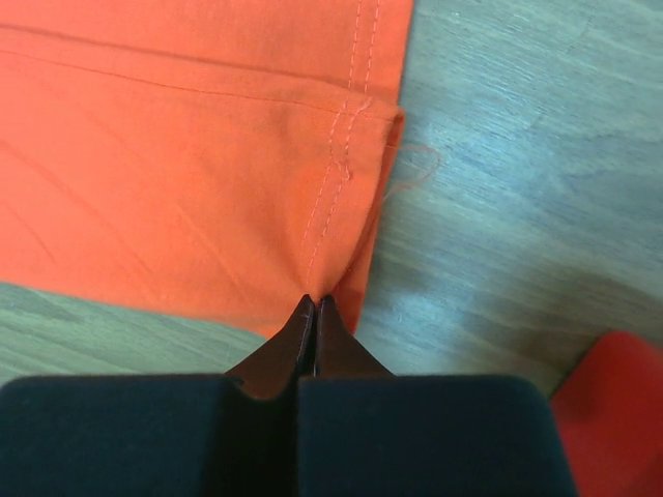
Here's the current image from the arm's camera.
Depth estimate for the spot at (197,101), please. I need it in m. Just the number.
0.149

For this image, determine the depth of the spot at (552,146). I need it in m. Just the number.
0.141

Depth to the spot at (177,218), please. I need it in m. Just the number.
0.164

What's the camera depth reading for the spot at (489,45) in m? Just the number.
0.134

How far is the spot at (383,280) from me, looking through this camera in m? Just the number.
0.164

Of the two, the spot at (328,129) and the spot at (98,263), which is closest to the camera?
spot at (328,129)

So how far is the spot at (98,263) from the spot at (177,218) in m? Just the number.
0.044

